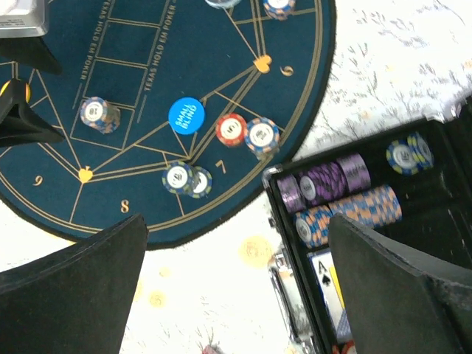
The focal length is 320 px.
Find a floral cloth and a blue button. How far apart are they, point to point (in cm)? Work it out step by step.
Floral cloth: at (425, 49), depth ≈ 38.7 cm
Blue button: at (186, 114), depth ≈ 42.6 cm
Gap in the image plane ≈ 30.7 cm
Depth gap = 42.6 - 38.7 = 3.9 cm
Straight-line distance = sqrt(gap in the image plane^2 + depth gap^2) = sqrt(30.7^2 + 3.9^2) = 30.9 cm
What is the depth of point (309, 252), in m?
0.357
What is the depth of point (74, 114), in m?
0.468
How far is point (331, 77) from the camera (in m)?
0.404
